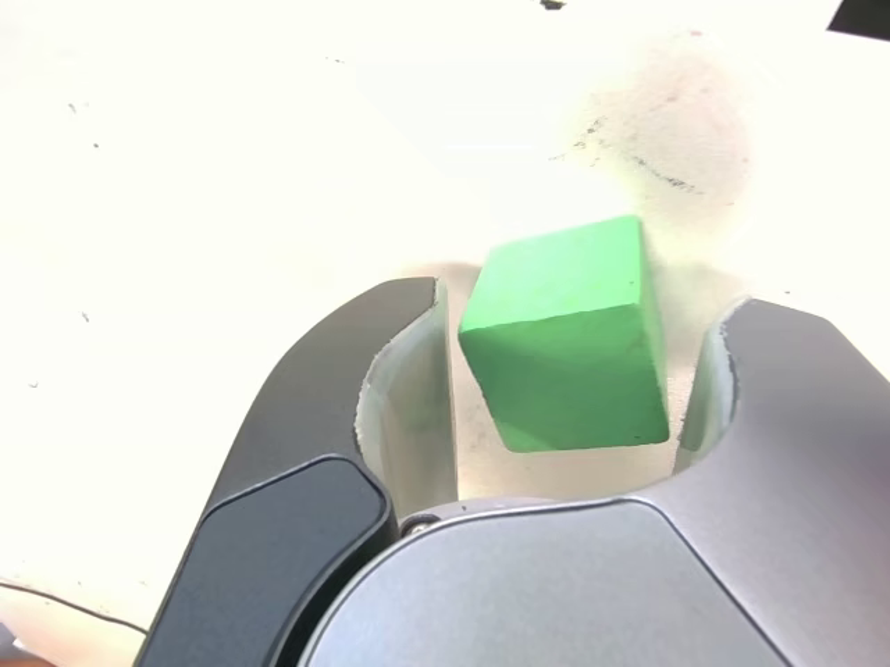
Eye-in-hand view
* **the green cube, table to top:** 4.4 cm
